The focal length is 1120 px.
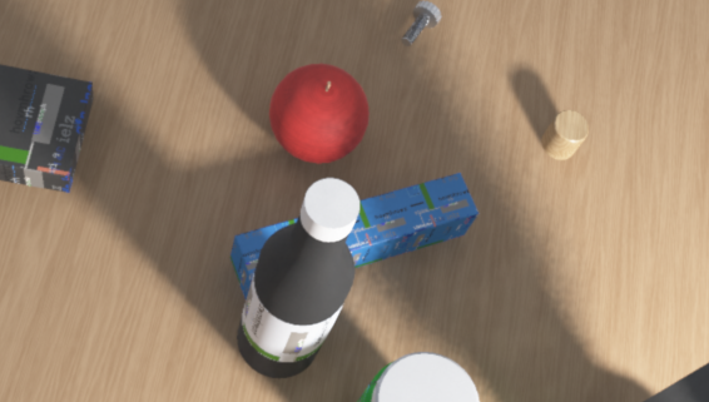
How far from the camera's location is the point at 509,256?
871mm

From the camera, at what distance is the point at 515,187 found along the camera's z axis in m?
0.90

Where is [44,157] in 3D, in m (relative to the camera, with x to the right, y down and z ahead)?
(-0.221, -0.031, 0.804)

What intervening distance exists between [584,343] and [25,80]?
462mm

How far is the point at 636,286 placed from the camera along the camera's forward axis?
881 millimetres

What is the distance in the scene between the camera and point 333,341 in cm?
81.4

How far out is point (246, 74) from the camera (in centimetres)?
89.6

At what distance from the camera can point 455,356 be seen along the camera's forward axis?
2.713 feet

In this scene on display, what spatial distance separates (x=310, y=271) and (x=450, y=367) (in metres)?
0.13

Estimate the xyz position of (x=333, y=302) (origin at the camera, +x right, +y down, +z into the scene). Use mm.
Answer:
(-12, 61, 674)

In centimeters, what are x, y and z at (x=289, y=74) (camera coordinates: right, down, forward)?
(-4.8, -9.5, 84.0)

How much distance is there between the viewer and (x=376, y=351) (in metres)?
0.82

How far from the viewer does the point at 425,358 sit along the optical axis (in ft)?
2.33

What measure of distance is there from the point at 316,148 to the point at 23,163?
0.685 ft

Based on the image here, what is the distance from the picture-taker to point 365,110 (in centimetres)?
83.8

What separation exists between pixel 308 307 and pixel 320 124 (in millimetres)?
191

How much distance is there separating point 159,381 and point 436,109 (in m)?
0.32
